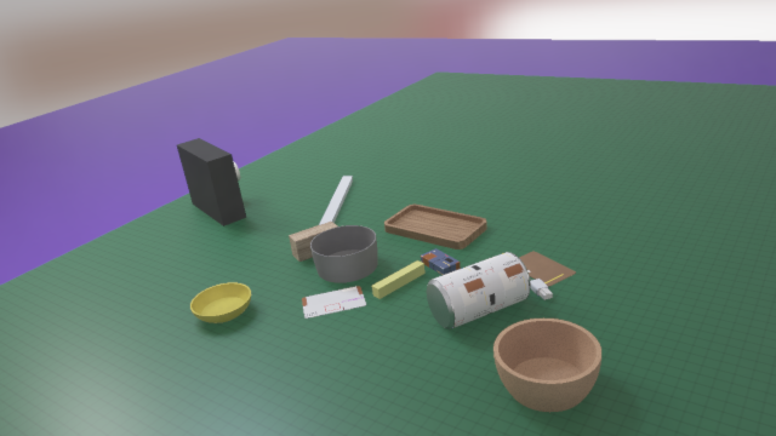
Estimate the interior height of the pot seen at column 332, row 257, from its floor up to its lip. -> 4.2 cm.
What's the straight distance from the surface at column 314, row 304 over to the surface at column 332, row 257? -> 7.4 cm.
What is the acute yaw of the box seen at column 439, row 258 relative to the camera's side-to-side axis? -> 56 degrees.
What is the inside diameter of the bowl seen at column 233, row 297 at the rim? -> 8.1 cm.
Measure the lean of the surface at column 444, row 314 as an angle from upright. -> 1 degree.
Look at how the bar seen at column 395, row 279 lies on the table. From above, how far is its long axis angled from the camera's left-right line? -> 41 degrees.
